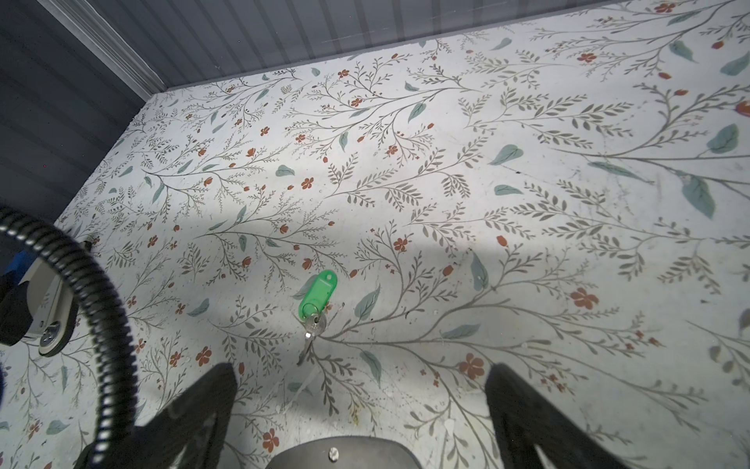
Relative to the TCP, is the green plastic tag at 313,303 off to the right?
Nope.

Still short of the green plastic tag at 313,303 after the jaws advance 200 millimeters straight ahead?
Nope.

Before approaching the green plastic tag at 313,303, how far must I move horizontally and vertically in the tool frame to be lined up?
Left by 41 millimeters; down by 78 millimeters.

